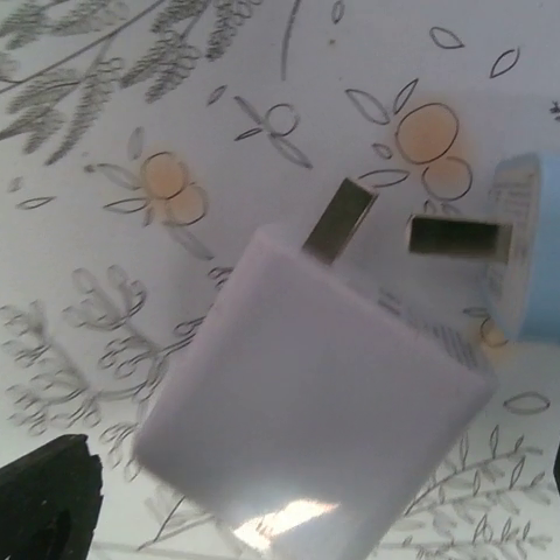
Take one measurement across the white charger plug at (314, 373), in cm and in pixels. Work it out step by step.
Actual span ≈ 4.6 cm
Opposite edges: (217, 298), (435, 467)
Apparent span = sqrt((435 - 217)^2 + (467 - 298)^2) = 276 px
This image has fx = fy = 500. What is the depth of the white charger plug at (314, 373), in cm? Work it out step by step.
Distance from the camera = focal length * actual span / apparent span = 500 * 4.6 / 276 = 8.3 cm
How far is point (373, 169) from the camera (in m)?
0.104
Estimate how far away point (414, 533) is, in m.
0.118
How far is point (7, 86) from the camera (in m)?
0.112
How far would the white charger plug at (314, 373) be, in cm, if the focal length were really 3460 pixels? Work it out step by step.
Distance from the camera = focal length * actual span / apparent span = 3460 * 4.6 / 276 = 57.7 cm
